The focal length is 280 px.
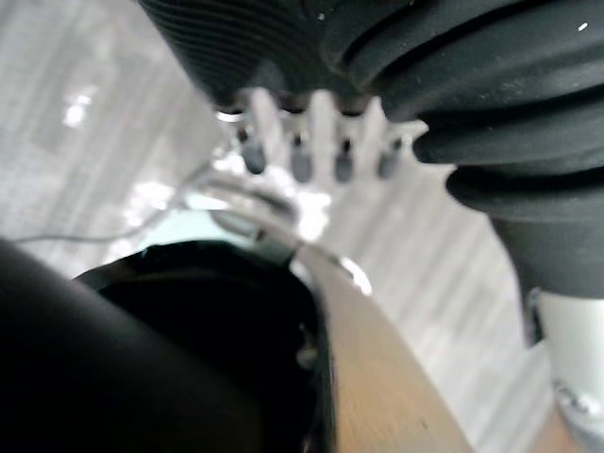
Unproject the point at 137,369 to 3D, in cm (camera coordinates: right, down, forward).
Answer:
(-4.0, 3.1, 6.5)

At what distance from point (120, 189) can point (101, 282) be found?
0.481m

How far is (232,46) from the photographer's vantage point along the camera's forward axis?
73 mm

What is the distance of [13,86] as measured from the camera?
0.431 meters

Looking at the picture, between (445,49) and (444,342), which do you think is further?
(444,342)

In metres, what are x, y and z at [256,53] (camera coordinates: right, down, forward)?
(-0.015, -0.047, 0.074)

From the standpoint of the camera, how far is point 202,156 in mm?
524

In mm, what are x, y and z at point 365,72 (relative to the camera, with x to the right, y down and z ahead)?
(12, -36, 63)

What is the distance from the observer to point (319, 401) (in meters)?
0.067

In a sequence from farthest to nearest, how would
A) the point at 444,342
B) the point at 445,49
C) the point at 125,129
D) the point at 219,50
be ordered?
1. the point at 444,342
2. the point at 125,129
3. the point at 219,50
4. the point at 445,49

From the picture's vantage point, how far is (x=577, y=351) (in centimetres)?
7.3

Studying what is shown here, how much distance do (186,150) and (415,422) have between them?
0.554m

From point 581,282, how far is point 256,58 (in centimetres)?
9.4

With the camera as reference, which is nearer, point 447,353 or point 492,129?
point 492,129

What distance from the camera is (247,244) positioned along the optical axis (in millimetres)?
148

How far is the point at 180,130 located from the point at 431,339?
30.02 inches

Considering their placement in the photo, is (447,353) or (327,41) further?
(447,353)

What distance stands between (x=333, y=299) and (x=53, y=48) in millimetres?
606

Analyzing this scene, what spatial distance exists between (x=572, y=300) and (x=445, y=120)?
0.050 meters

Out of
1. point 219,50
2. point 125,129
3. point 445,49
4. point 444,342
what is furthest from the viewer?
point 444,342

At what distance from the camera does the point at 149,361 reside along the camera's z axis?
67 millimetres

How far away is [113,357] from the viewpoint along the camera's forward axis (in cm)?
6.4

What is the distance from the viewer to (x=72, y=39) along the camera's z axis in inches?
17.06
